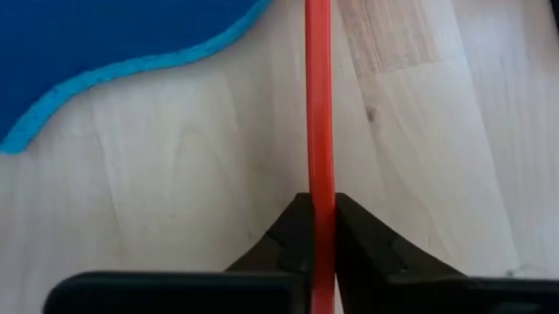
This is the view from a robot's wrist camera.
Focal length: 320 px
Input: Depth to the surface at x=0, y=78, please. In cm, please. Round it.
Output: 9 centimeters from the camera.
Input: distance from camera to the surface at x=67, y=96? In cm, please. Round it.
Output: The depth is 9 centimeters.
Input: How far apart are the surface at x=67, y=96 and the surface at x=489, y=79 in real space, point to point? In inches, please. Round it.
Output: That's roughly 5 inches.
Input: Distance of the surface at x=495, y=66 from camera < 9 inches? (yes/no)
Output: Yes
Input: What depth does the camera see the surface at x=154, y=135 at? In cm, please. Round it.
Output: About 10 centimeters from the camera.
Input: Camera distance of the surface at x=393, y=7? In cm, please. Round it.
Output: Close to 11 centimeters.
